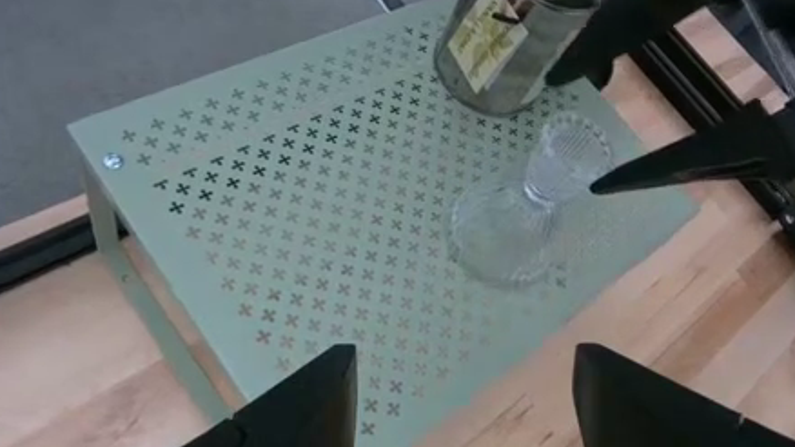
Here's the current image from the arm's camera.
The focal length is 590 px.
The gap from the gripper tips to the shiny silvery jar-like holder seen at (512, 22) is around 25.7cm.
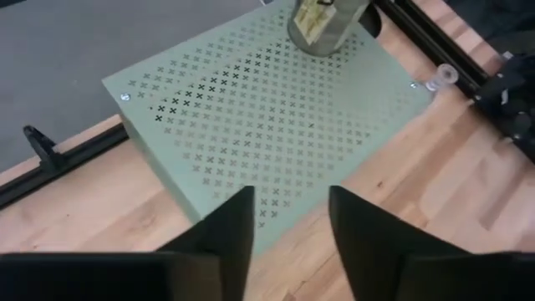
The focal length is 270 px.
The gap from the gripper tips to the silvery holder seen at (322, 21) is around 23.8cm.
